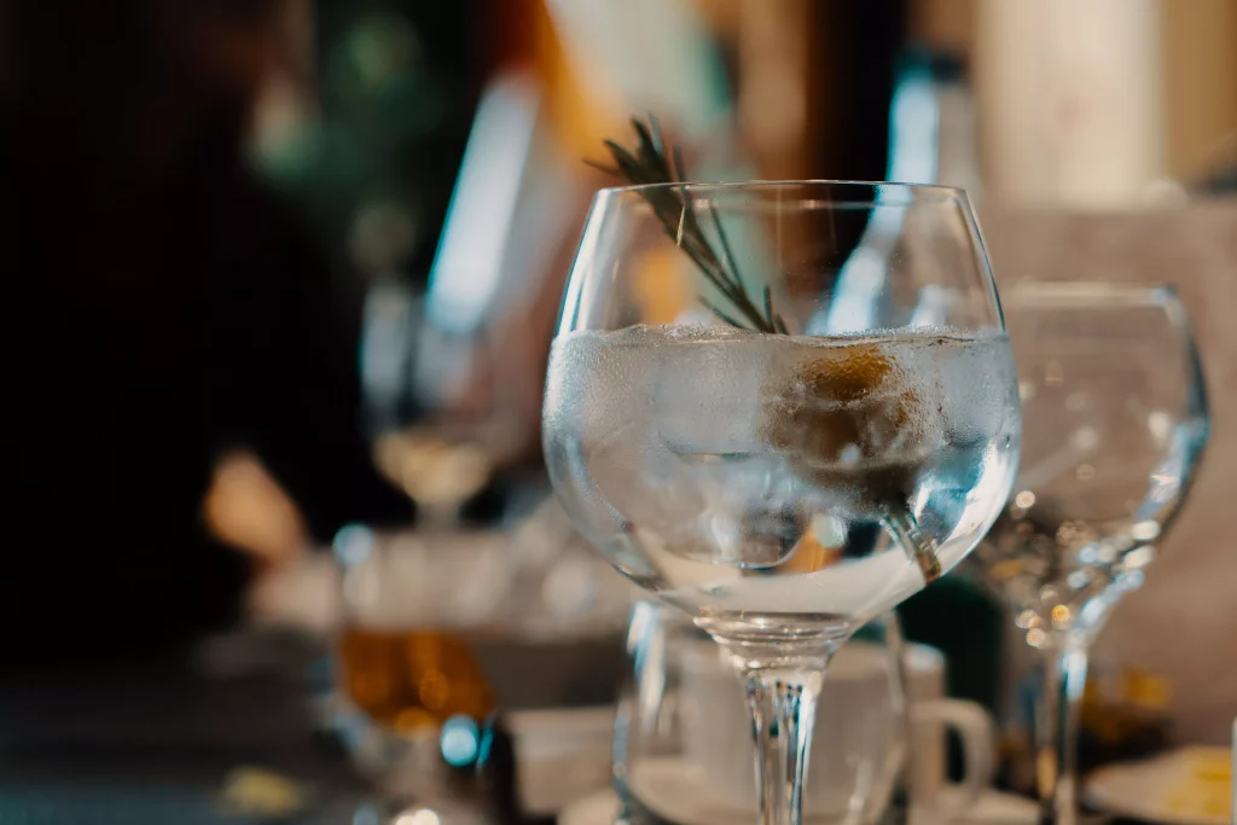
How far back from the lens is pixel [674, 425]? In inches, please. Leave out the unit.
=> 19.9
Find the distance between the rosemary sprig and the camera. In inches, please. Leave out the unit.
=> 20.1
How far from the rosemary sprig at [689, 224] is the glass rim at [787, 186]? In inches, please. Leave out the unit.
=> 0.9
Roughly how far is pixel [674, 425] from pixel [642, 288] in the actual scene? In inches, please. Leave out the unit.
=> 1.7
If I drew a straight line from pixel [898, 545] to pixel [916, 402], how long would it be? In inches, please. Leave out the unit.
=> 1.3
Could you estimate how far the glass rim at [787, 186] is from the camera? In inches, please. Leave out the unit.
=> 19.9
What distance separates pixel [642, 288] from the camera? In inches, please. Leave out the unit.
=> 21.0
